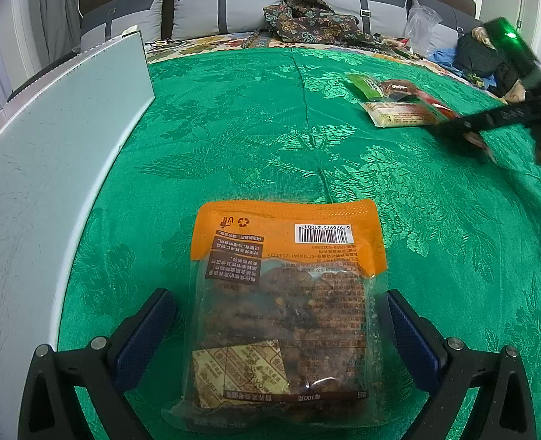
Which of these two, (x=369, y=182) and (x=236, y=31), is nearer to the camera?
(x=369, y=182)

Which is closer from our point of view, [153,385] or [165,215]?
[153,385]

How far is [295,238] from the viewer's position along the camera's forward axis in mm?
128

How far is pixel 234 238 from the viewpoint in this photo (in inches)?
4.90

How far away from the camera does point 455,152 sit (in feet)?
0.62

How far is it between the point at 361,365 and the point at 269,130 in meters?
0.18

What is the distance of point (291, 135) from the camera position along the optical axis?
0.19 m

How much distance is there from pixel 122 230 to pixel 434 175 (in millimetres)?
243

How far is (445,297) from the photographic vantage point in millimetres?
106

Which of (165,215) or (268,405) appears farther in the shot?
(165,215)

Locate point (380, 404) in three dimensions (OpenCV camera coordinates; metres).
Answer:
(0.049, 0.082, 0.075)

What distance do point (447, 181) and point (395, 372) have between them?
0.528 ft

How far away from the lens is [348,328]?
0.296 feet

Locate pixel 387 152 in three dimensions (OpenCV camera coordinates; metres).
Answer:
(0.100, -0.058, 0.182)

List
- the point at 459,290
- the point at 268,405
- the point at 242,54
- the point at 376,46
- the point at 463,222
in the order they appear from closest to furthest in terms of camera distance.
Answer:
the point at 268,405 < the point at 459,290 < the point at 463,222 < the point at 242,54 < the point at 376,46

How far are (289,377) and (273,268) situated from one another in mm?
52

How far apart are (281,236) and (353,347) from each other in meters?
0.07

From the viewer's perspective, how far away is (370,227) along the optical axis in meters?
0.13

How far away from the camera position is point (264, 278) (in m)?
0.11

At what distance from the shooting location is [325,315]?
0.309 feet

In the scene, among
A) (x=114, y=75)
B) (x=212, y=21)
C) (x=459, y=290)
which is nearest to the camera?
(x=459, y=290)

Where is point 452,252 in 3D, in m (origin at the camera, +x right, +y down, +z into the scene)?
(0.119, 0.021, 0.123)

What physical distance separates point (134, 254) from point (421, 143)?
0.851 feet
